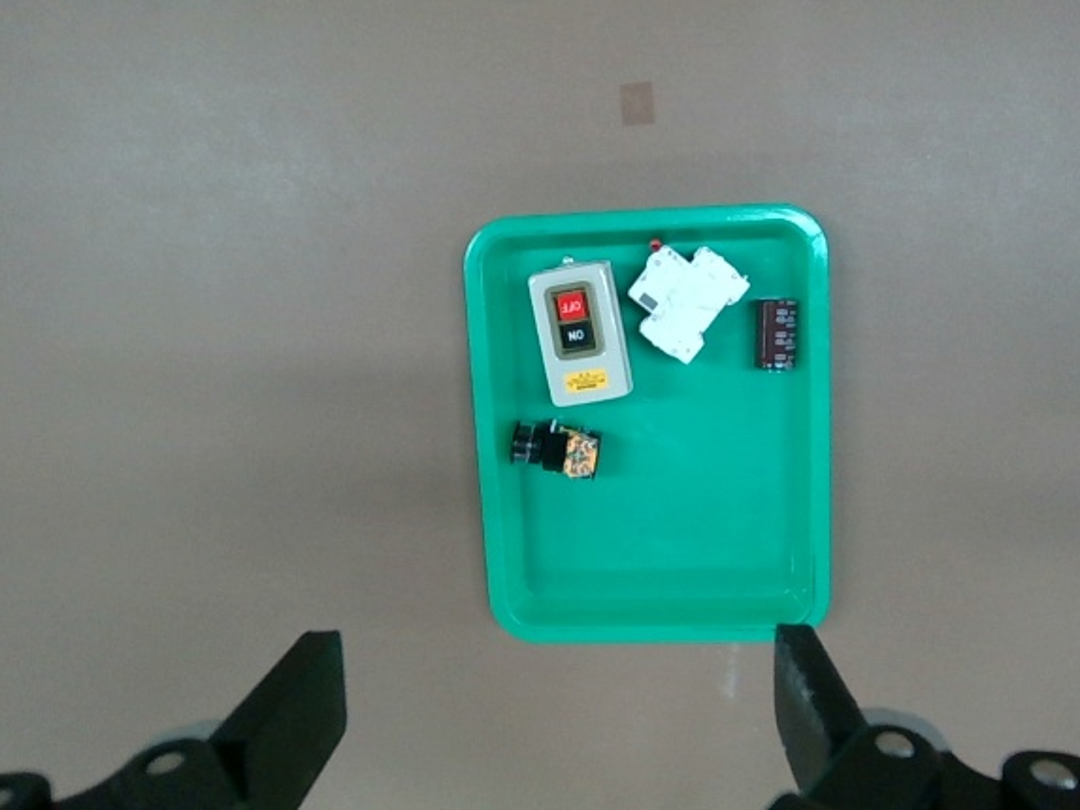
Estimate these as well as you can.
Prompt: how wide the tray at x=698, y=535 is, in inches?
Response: I'd say 10.3 inches.

